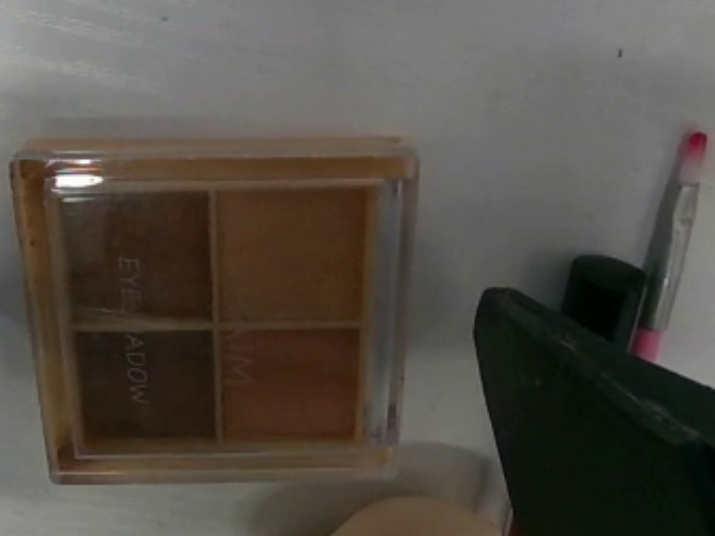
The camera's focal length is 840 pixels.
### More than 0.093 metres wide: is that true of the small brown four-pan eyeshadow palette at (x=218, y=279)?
no

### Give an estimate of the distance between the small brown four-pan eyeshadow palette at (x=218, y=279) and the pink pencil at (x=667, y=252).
0.082 metres

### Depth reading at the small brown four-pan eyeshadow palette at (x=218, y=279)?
0.146 metres

